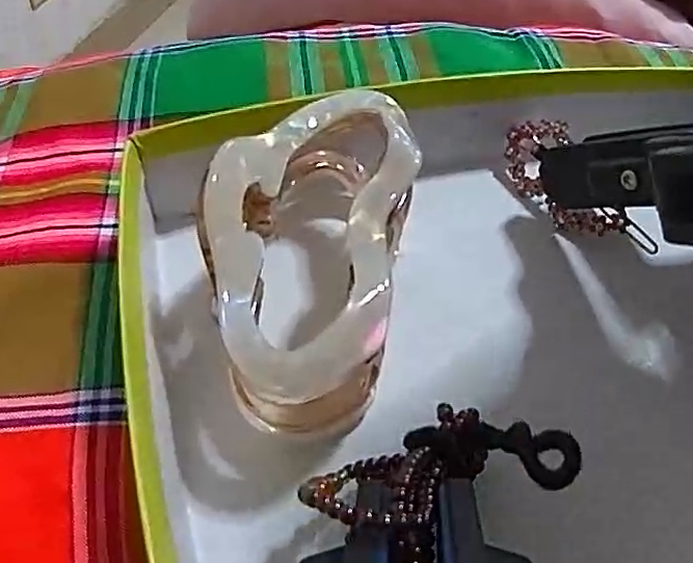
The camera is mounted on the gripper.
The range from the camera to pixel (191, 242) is 7.3 in.
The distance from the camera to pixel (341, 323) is 4.9 in.
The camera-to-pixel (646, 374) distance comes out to 6.2 in.
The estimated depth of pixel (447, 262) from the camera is 7.1 in.
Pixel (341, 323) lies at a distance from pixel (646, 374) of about 3.5 in.
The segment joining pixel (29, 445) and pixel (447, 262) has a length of 4.9 in.
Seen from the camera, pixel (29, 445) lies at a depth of 5.7 in.
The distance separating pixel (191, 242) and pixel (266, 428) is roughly 2.6 in.
